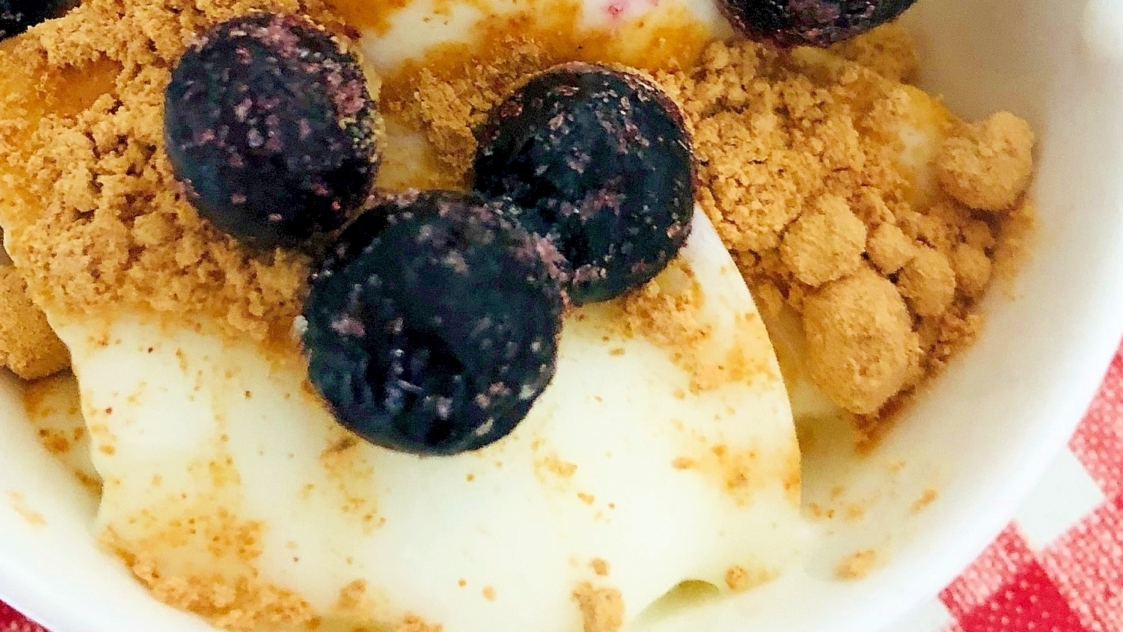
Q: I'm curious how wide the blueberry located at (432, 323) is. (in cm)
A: 1.5cm
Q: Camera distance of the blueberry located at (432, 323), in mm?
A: 119mm
